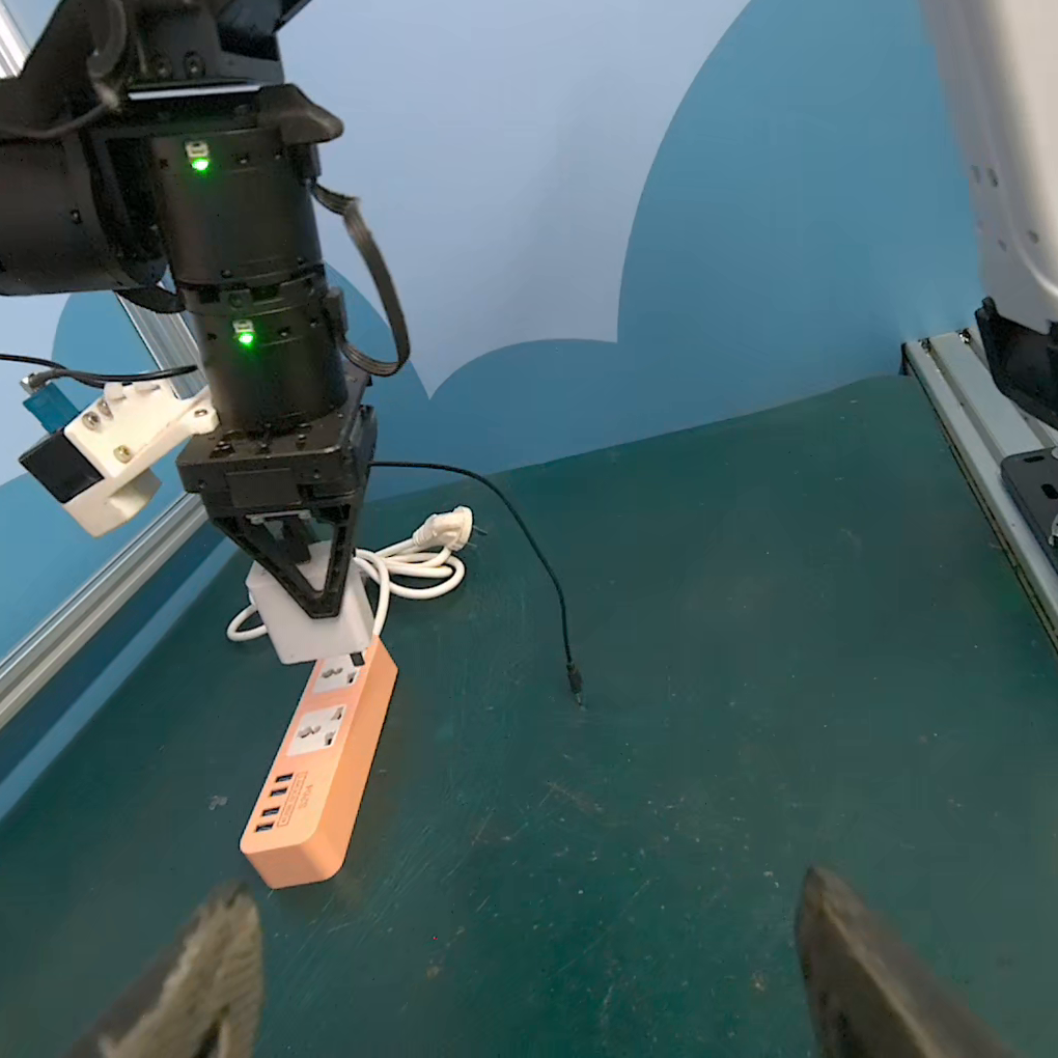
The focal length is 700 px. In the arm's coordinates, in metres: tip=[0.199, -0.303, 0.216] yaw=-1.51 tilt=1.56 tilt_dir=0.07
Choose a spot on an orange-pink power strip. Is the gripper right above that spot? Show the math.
Orange-pink power strip: pixel (313, 782)
Going straight down, the gripper lands: below the picture
Error right in the picture ≈ -0.189 m
Error up in the picture ≈ 0.209 m
Picture right, in the arm's axes = (cos(yaw), sin(yaw)) = (cos(-1.51), sin(-1.51)) = (0.061, -0.998)
Picture up, in the arm's axes = (-sin(yaw), cos(yaw)) = (0.998, 0.061)
Move = error right × picture right + error up × picture up = -0.189 × (0.061, -0.998) + 0.209 × (0.998, 0.061) = (0.197, 0.201) m
New position = tip + move = (0.199, -0.303) + (0.197, 0.201) = (0.396, -0.102) m
Length of the move = √(0.197² + 0.201²) = 0.281 m
Lined up (within 0.02 m)? 0.281 ≥ 0.02, so no
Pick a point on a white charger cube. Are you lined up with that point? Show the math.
White charger cube: pixel (308, 637)
Going straight down, the gripper lands: below the picture
Error right in the picture ≈ -0.149 m
Error up in the picture ≈ 0.214 m
Picture right, in the arm's axes = (cos(yaw), sin(yaw)) = (cos(-1.51), sin(-1.51)) = (0.061, -0.998)
Picture up, in the arm's axes = (-sin(yaw), cos(yaw)) = (0.998, 0.061)
Move = error right × picture right + error up × picture up = -0.149 × (0.061, -0.998) + 0.214 × (0.998, 0.061) = (0.204, 0.162) m
New position = tip + move = (0.199, -0.303) + (0.204, 0.162) = (0.403, -0.141) m
Length of the move = √(0.204² + 0.162²) = 0.260 m
Lined up (within 0.02 m)? 0.260 ≥ 0.02, so no
